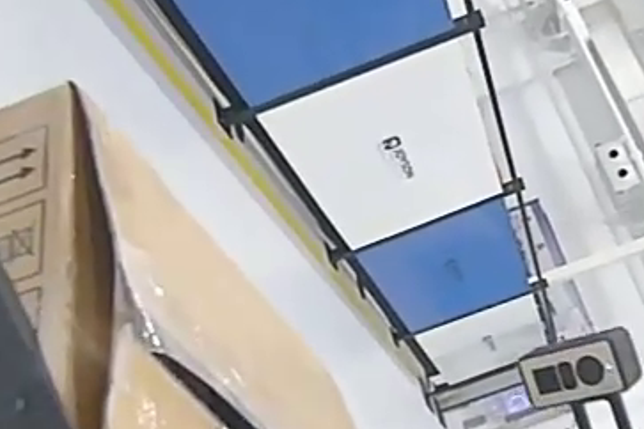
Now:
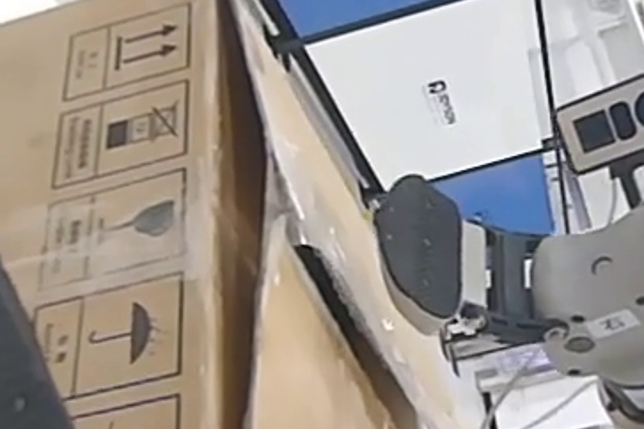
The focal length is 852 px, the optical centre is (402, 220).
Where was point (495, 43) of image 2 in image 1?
[444, 95]
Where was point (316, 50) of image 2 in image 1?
[269, 118]
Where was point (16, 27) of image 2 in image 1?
out of view
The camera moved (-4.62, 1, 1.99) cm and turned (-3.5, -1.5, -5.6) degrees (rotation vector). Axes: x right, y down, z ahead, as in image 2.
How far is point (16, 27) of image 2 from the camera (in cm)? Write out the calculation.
Match in image 1: out of view, so can't triangulate
Depth by eye ≈ 32.3 cm
